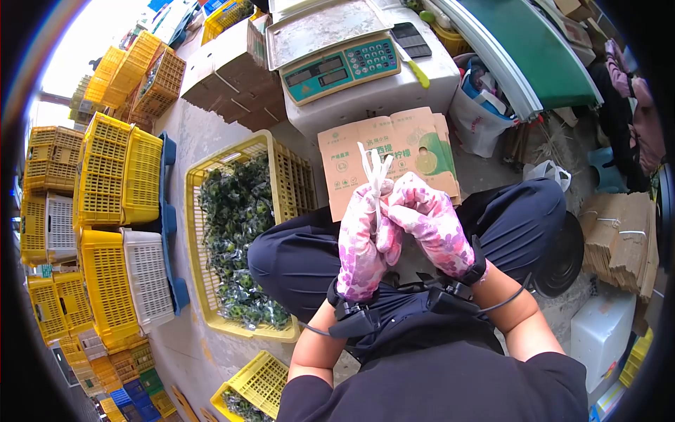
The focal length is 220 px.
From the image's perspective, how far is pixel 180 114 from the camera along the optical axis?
1.213m

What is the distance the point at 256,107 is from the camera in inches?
29.45

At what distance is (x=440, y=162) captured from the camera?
432 mm

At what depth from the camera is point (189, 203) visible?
0.667m

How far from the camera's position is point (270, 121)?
859 mm

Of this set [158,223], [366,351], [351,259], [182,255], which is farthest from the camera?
[182,255]

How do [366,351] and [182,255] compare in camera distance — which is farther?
[182,255]

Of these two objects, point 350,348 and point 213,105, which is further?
point 213,105

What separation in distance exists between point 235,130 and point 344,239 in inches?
43.01

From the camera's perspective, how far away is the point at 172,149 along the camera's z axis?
114.4 cm

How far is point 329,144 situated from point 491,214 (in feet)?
1.345

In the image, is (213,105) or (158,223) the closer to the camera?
(213,105)

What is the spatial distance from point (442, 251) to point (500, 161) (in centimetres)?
78.2

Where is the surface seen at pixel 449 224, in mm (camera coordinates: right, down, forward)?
(117, 6, 219)

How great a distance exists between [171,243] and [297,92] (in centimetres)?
116.3

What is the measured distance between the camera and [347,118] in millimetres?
603

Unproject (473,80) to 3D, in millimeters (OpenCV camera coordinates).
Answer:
(439, -465, 524)

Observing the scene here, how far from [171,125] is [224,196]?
1286 mm

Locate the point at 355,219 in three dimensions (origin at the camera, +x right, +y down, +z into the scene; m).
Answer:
(0.013, 0.001, 0.242)

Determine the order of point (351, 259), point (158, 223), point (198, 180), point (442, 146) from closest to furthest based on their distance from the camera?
1. point (351, 259)
2. point (442, 146)
3. point (198, 180)
4. point (158, 223)

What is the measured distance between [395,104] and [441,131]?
20.2cm

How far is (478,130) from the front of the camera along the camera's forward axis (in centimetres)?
58.2

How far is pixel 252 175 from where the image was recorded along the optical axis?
75.5cm
